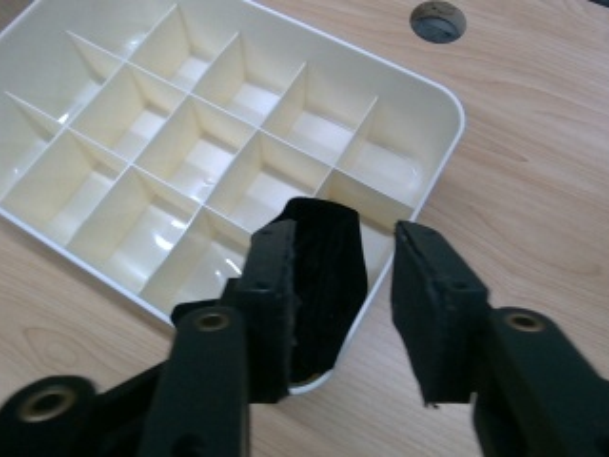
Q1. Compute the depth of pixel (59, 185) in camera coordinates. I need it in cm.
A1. In camera coordinates, pixel (59, 185) has a depth of 29.5 cm.

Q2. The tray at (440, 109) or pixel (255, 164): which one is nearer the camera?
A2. Of the two, the tray at (440, 109) and pixel (255, 164), the one nearest the camera is the tray at (440, 109).

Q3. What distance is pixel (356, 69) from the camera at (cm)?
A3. Pixel (356, 69) lies at roughly 26.9 cm from the camera.

